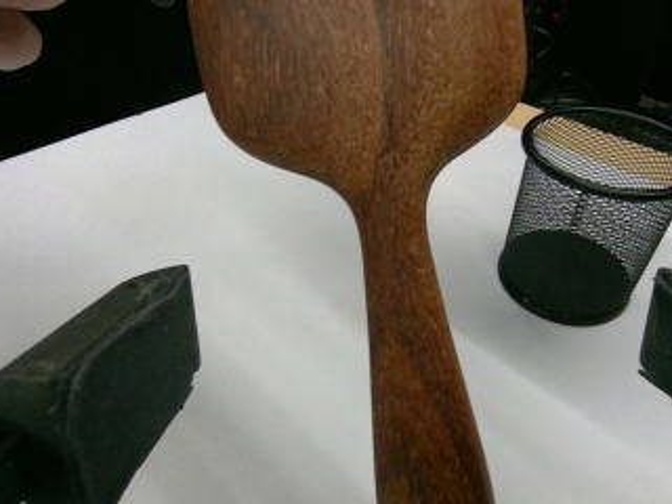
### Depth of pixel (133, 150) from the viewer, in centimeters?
Roughly 43.4 cm from the viewpoint.

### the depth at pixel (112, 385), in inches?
Depth: 2.9 in.

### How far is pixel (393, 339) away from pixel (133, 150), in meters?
I get 0.408 m.

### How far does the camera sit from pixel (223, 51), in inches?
3.8 in from the camera.

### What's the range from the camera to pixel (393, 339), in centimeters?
The camera is 9.4 cm from pixel (393, 339).

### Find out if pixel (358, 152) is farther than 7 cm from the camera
Yes

